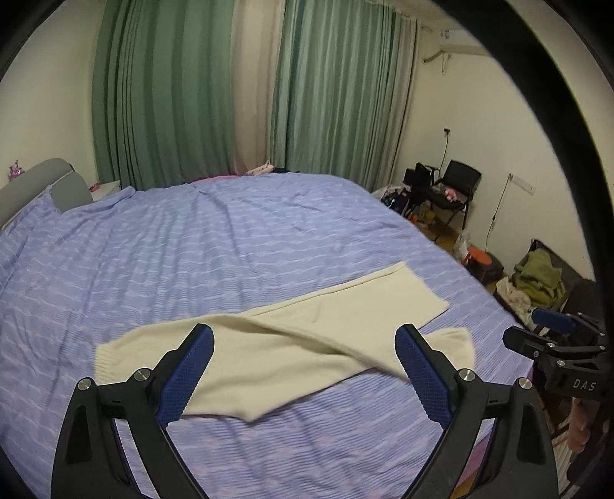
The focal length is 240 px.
What distance is point x=397, y=149 from the camera at?
97.2 inches.
How much is the distance from point x=282, y=162 to point x=191, y=240?
64.5 inches.
From the camera's point of view, which is nearer: point x=171, y=258 or point x=126, y=200?
Point x=171, y=258.
Which is further into the scene, point x=328, y=295 or point x=191, y=240?
Point x=191, y=240.
